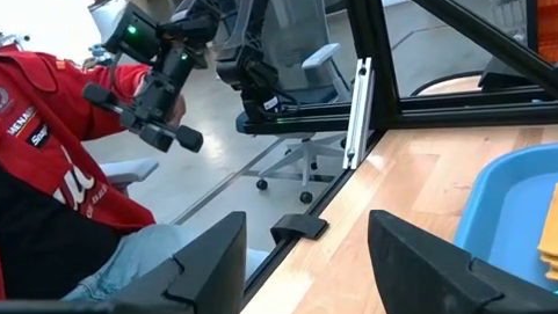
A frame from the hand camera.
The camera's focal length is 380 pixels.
Operator: How much extra depth does the spot at <259, 161> have over the spot at <17, 194> (cm)? Leave out the unit.
Robot: 213.4
Operator: Kindly provide the distance between the spot at <285, 150> and the spot at <259, 161>. Measure in cm. Leave out the unit.
Robot: 20.9
Operator: how far away is the spot at <366, 302> from the camera in this shot
Measure in cm. Leave out the unit.
Robot: 29.0
